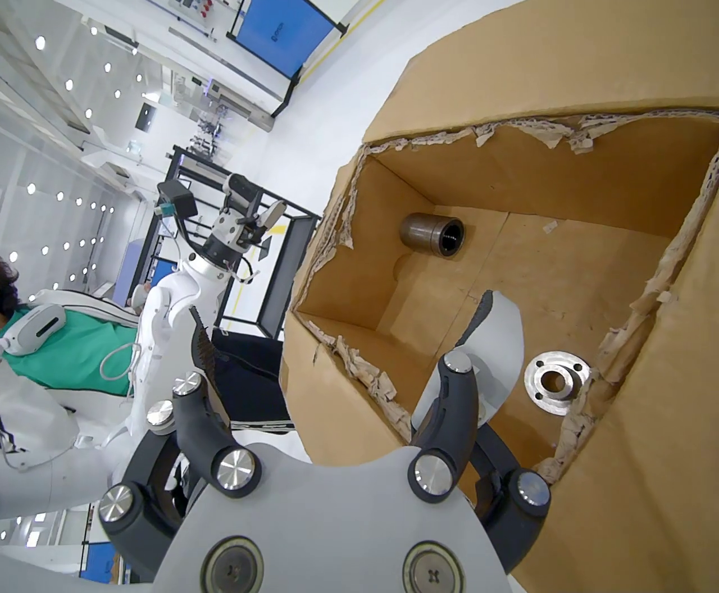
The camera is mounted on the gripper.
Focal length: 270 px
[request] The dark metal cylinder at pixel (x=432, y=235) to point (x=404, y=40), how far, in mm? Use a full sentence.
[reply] The dark metal cylinder at pixel (x=432, y=235) and point (x=404, y=40) are 2395mm apart.
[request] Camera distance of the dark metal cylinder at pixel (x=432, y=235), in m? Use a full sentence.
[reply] Along the camera's viewing axis, the dark metal cylinder at pixel (x=432, y=235) is 0.351m out.
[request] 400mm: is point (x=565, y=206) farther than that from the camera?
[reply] Nope.
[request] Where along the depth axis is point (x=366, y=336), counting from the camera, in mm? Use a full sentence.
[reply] Point (x=366, y=336) appears at a camera distance of 403mm.
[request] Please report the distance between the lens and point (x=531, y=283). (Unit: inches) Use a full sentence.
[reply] In camera coordinates, point (x=531, y=283) has a depth of 11.4in.
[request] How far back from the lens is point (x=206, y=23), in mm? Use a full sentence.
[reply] Point (x=206, y=23) appears at a camera distance of 3067mm.
